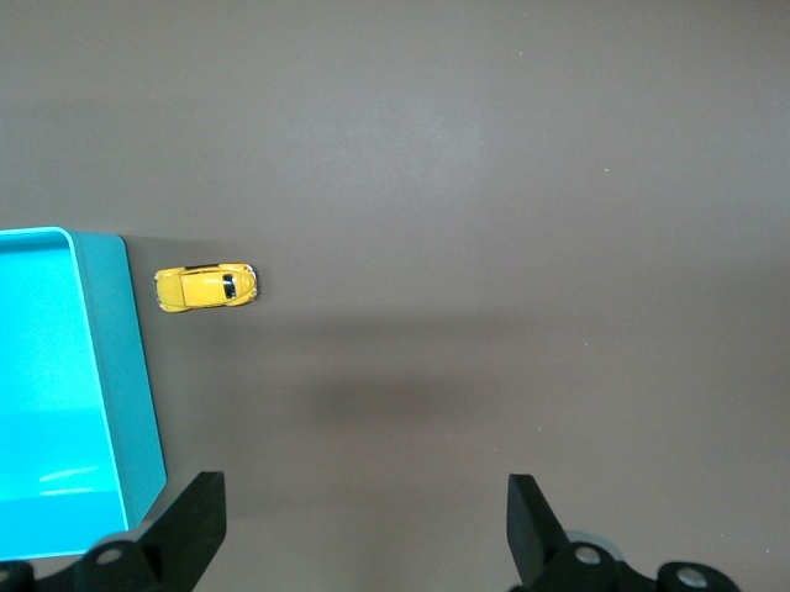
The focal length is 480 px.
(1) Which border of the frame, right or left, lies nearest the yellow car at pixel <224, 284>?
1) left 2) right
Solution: 1) left
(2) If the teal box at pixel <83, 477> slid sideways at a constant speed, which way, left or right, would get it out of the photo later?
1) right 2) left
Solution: 1) right
